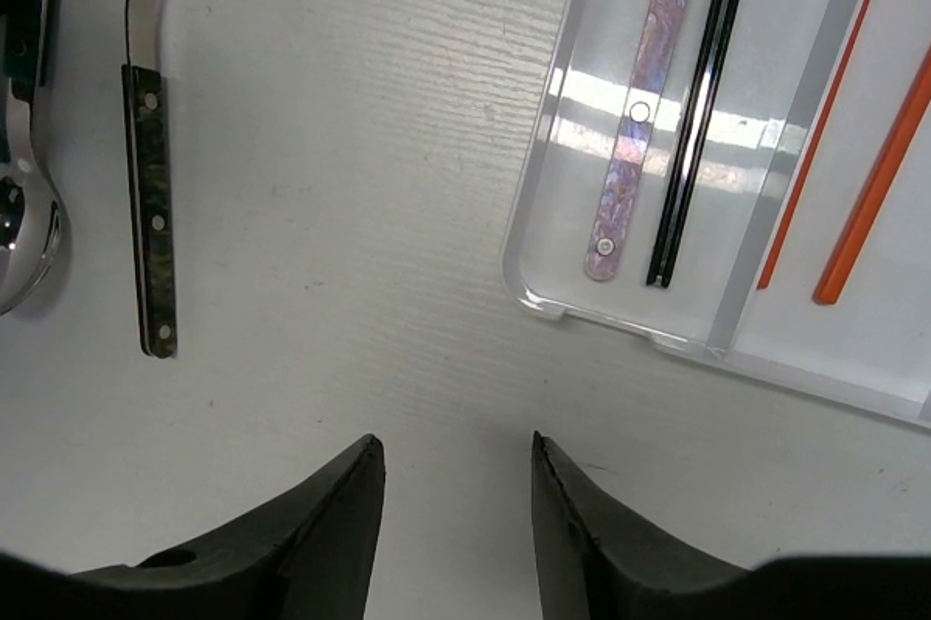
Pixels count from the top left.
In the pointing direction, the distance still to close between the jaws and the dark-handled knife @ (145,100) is 150 mm.
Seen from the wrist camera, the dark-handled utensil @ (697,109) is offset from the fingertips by 79 mm right.
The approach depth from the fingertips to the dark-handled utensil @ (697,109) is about 121 mm.
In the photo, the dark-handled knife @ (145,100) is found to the left of the gripper.
